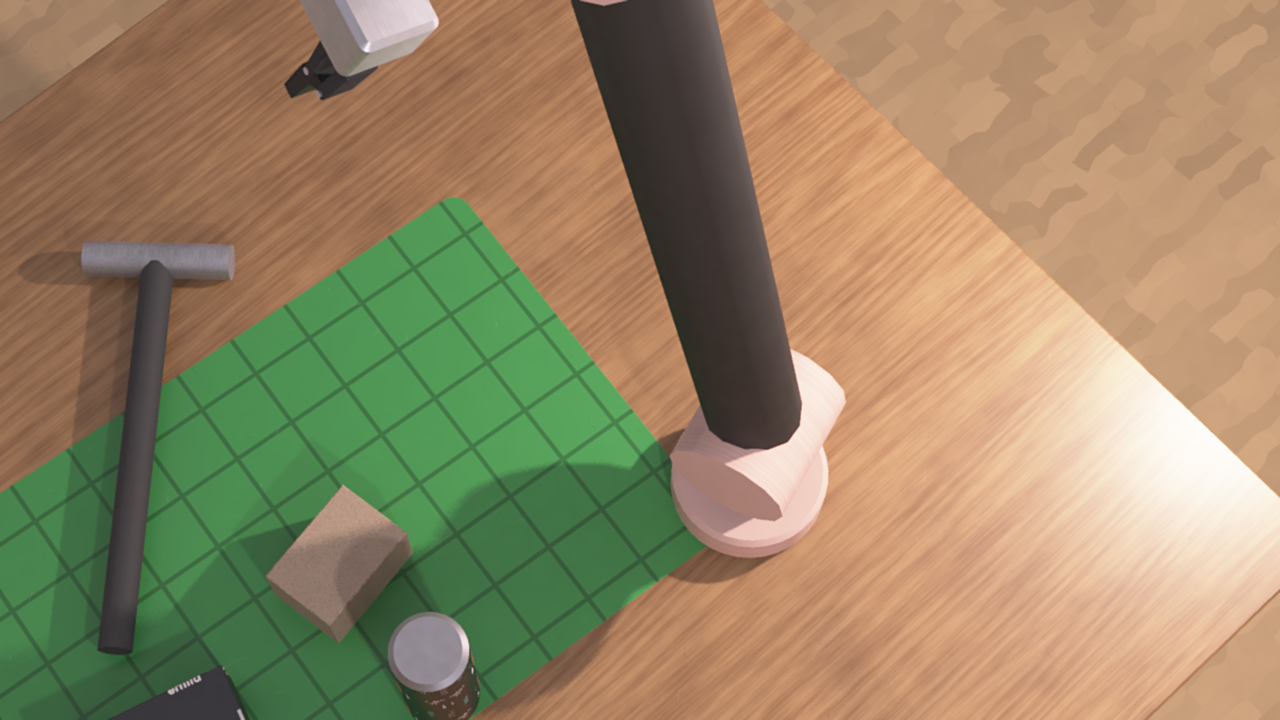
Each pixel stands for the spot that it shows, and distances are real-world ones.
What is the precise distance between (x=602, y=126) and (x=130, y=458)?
1.455 feet

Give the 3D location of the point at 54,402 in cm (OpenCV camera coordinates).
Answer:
(-43.5, 3.2, 159.8)

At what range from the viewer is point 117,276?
1622 mm

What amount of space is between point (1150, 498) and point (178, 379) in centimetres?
72.5

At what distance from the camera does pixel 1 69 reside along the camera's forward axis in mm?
2622

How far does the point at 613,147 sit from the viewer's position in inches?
66.12

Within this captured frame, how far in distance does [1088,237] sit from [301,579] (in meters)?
1.347

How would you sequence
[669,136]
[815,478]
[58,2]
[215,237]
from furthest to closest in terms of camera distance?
[58,2]
[215,237]
[815,478]
[669,136]

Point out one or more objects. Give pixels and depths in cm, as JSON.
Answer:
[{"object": "can", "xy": [434, 668], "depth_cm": 139.3}, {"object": "box", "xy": [340, 563], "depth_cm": 150.1}]

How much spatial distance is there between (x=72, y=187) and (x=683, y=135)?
74.4cm

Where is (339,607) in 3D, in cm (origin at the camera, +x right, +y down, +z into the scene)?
(-20.8, 17.1, 149.0)

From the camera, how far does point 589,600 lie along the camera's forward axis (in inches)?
60.95

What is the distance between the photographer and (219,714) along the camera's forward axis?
146.9 cm

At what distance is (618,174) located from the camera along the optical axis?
5.483 ft

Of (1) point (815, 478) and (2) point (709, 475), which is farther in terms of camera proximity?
(1) point (815, 478)

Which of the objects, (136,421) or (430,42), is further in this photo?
(430,42)

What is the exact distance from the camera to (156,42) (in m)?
1.708

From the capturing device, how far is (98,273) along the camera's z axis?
1.618 meters
